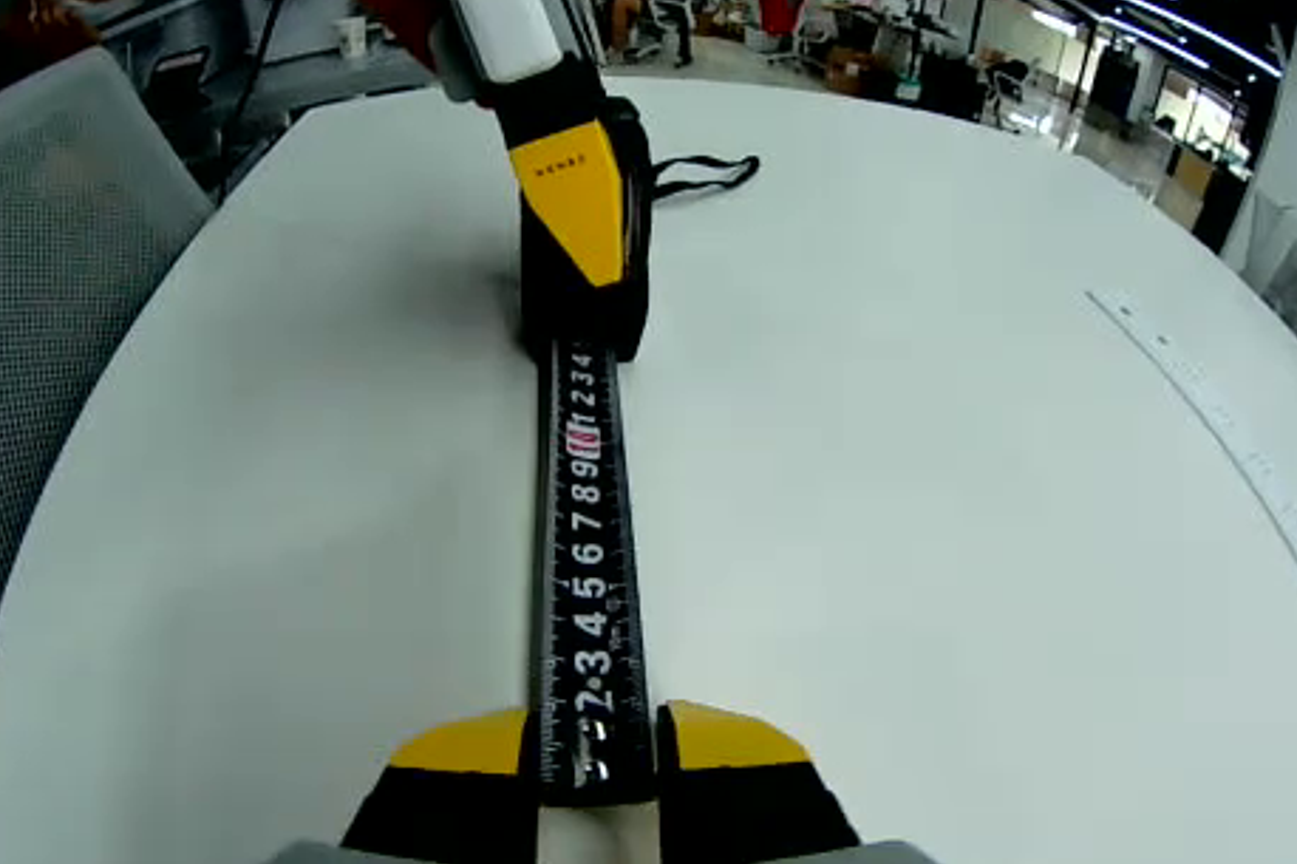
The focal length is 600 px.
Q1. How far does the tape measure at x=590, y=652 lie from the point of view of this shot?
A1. It's roughly 12.3 centimetres from the lens.

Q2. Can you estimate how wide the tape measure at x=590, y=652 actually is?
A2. Something like 2.2 centimetres.

